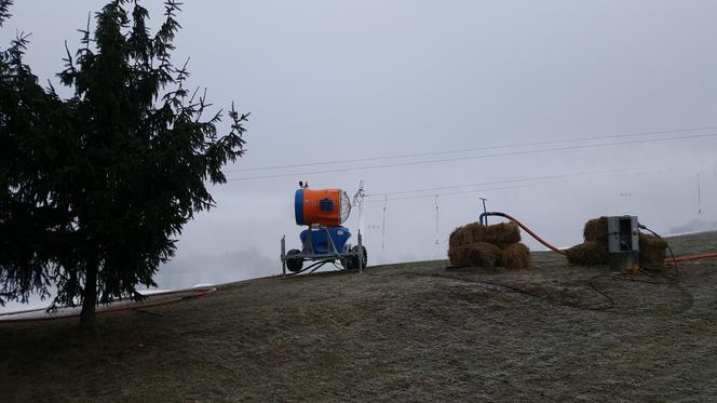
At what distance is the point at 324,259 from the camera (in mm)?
14852

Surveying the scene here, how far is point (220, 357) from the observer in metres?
7.98

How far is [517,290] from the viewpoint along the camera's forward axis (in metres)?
9.67

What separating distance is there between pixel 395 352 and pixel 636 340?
300 centimetres

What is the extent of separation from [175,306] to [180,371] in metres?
4.13

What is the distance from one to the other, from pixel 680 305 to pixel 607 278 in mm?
1692

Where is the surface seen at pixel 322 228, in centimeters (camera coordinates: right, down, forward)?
(-90, 67, 1488)

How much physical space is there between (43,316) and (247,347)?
624 centimetres

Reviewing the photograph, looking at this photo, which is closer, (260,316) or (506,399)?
(506,399)

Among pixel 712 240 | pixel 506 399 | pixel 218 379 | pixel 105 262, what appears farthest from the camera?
pixel 712 240

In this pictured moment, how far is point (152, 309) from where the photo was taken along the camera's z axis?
37.5 ft

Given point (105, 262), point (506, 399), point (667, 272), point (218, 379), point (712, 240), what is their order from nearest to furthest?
point (506, 399) < point (218, 379) < point (105, 262) < point (667, 272) < point (712, 240)

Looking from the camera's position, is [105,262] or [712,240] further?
[712,240]

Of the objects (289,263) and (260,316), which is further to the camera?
(289,263)

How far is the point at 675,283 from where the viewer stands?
390 inches

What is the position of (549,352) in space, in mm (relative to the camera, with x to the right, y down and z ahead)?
(2328, 1847, 7277)

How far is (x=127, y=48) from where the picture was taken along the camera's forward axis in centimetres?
912

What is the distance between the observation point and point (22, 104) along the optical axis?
848 centimetres

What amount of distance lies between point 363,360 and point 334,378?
0.58 m

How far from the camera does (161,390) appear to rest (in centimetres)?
711

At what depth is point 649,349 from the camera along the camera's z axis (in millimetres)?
7090

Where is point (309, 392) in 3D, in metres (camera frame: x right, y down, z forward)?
(-0.55, 2.15, 6.71)

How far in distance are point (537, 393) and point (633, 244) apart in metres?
5.58
